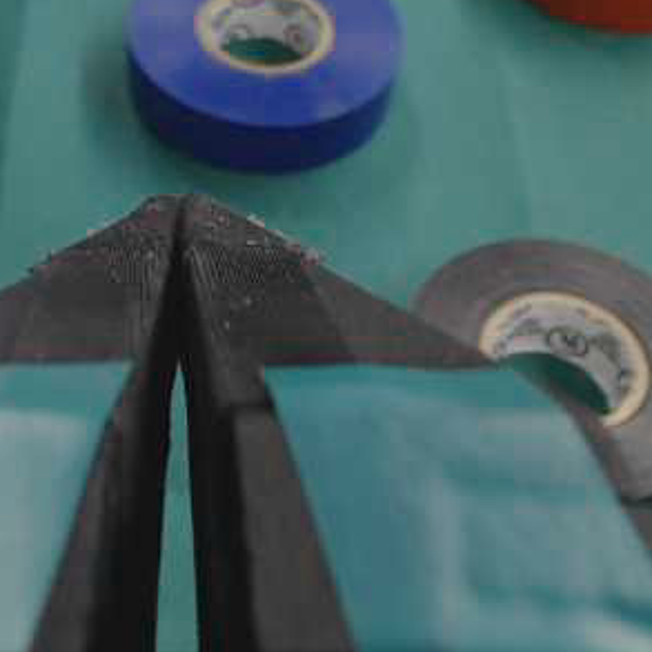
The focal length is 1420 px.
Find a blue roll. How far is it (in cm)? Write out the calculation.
Pixel: (263, 43)
Opposite edges: (130, 55), (399, 55)
Apparent size = 399 - 130 = 269 px
Real size ≈ 6.6 cm
Depth = focal length × real size / apparent size = 1420 × 6.6 / 269 = 34.8 cm
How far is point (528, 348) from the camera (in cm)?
30.5
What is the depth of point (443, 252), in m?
0.327
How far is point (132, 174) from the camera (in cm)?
34.0
